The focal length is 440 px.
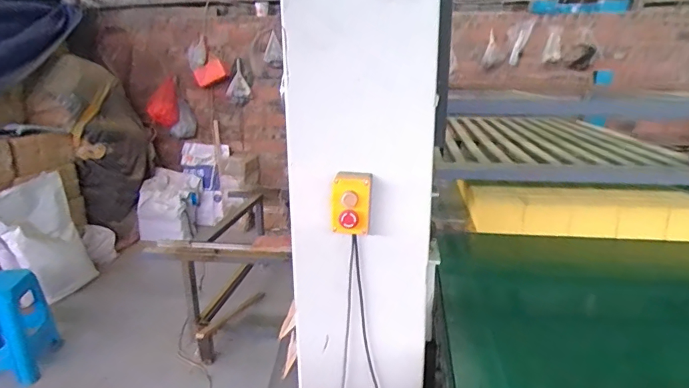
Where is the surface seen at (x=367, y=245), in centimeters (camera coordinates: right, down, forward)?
(4.7, 10.6, 90.5)

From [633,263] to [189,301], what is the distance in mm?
1903

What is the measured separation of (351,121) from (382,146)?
8.1 cm

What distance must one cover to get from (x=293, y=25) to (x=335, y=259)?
483 mm

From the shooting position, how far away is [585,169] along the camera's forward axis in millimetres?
1646

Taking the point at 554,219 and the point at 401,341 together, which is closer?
the point at 401,341

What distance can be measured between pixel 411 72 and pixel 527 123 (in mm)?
1956

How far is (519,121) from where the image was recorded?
8.632ft

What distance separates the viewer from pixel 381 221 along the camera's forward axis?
904 mm

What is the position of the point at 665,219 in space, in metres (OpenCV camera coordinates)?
(1.064, 0.083, 1.450)

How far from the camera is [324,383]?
1023mm

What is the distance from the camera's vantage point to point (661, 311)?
67.33 inches

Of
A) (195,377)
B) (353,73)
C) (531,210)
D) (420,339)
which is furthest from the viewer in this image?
(195,377)

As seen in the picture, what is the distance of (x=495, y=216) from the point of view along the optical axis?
61.01 inches

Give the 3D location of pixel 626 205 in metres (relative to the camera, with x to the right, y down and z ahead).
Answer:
(0.943, 0.039, 1.468)

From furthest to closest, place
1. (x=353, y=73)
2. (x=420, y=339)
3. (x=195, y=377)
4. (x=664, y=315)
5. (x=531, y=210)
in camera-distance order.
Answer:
(x=195, y=377), (x=664, y=315), (x=531, y=210), (x=420, y=339), (x=353, y=73)

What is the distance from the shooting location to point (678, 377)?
1.84m

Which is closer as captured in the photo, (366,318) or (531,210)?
(366,318)

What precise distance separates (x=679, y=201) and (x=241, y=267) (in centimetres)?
204.8

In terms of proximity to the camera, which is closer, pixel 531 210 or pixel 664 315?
pixel 531 210

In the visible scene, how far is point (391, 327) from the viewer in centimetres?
96.4

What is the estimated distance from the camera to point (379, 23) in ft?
2.82

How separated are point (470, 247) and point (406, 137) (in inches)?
33.58
